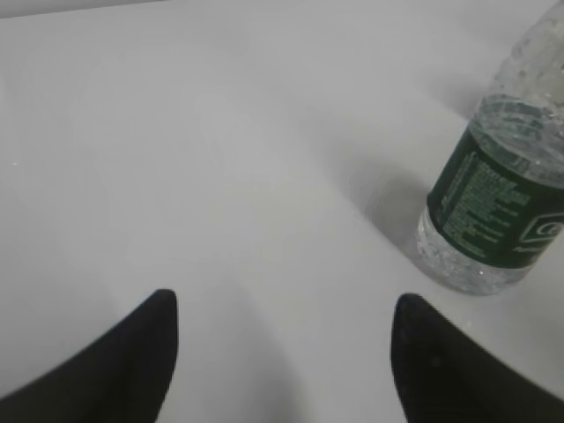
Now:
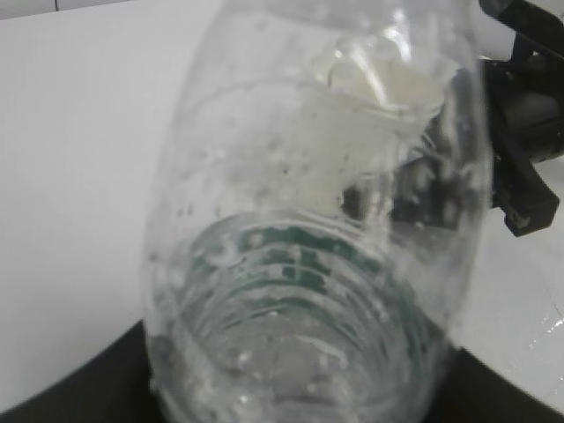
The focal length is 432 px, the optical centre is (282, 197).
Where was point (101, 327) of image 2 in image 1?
[374, 167]
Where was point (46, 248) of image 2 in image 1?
[340, 125]
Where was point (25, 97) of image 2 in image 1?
[316, 41]
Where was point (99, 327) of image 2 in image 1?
[373, 167]
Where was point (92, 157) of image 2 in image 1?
[360, 82]
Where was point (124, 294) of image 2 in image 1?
[385, 156]
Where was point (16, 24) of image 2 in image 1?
out of view
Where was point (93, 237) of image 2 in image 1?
[365, 125]
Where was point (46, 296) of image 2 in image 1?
[344, 147]
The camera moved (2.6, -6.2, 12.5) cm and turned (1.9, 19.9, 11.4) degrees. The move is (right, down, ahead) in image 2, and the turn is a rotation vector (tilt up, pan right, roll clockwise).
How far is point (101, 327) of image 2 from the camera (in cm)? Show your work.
Match in image 1: (374, 167)
Lens distortion: small
Corrected for the turn = (374, 167) rotated by (-1.9, -19.9, -11.4) degrees = (217, 179)
Parallax in y = 179 - 327 = -148 px
Pixels from centre = 179 - 197 = -18 px
Depth = (focal length * move down - pixels from centre * move ahead) / parallax = (432 * (-6.2) - (-18) * 12.5) / (-148) = (-2678.4 - (-225)) / (-148) = -2453.4 / (-148) = 16.6 cm
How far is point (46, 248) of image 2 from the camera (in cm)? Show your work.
Match in image 1: (340, 125)
Lens distortion: small
Corrected for the turn = (340, 125) rotated by (-1.9, -19.9, -11.4) degrees = (175, 143)
Parallax in x = 175 - 46 = 129 px
Pixels from centre = 175 - 282 = -107 px
Depth = (focal length * move right - pixels from centre * move ahead) / parallax = (432 * 2.6 - (-107) * 12.5) / 129 = (1123.2 - (-1337.5)) / 129 = 2460.7 / 129 = 19.1 cm
